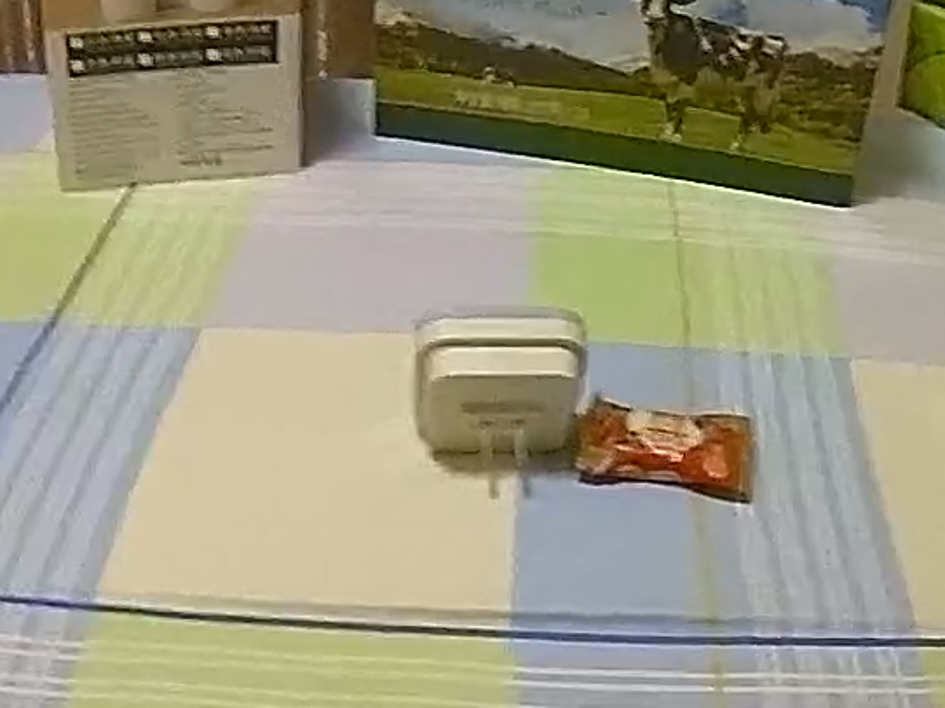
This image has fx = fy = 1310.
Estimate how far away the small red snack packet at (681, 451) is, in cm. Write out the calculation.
Physical size ≈ 6.8 cm
Opposite edges: (577, 440), (752, 459)
Size in the image = √((752 − 577)² + (459 − 440)²) = 176 px
Depth = focal length × physical size ÷ size in the image = 1310 × 6.8 ÷ 176 = 50.6 cm
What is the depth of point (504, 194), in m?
0.667
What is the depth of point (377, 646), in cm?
43.2
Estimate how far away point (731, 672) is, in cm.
43.4
